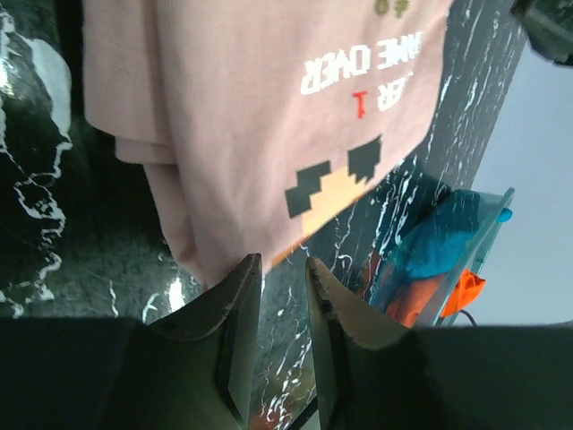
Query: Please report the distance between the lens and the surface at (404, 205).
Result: Approx. 413 millimeters
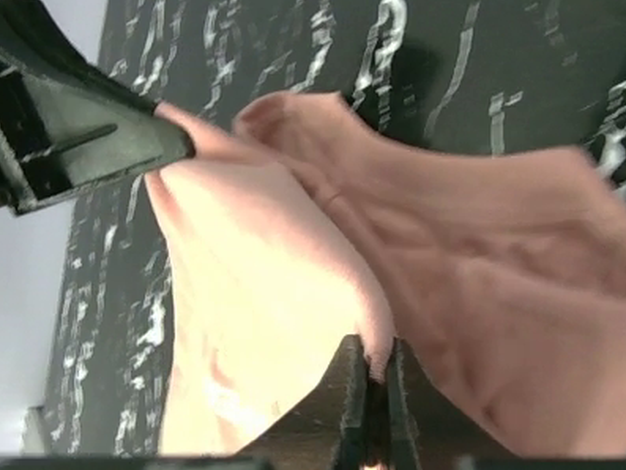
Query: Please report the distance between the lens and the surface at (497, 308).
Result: Approx. 204 millimeters
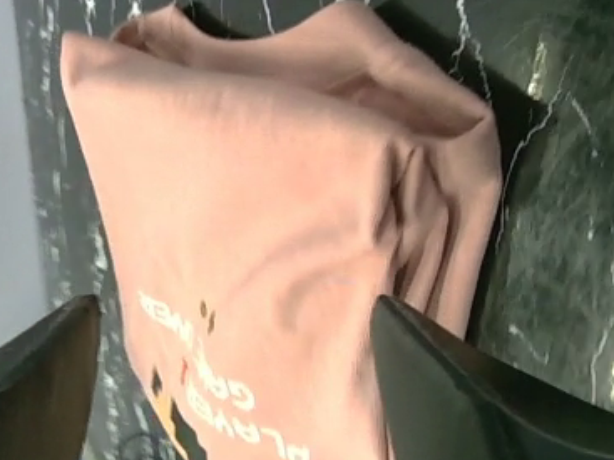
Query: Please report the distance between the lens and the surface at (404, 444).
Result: Approx. 121 millimeters
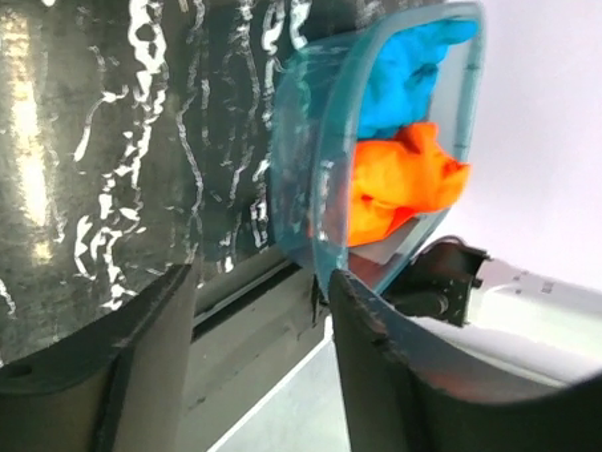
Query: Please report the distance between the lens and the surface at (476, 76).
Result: Approx. 634 millimeters
